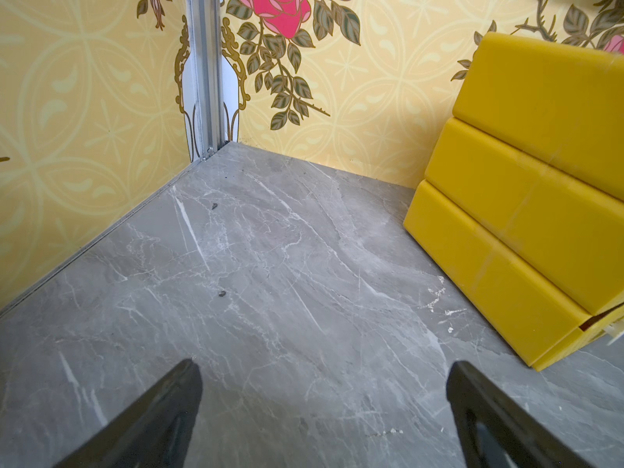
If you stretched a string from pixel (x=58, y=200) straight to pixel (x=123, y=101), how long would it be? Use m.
0.132 m

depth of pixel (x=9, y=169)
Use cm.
23.3 cm

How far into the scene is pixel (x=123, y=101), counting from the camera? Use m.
0.326 m

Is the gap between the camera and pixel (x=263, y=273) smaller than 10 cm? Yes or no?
No

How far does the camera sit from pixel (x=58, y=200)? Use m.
0.280 m

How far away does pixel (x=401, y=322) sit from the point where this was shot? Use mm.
258 mm

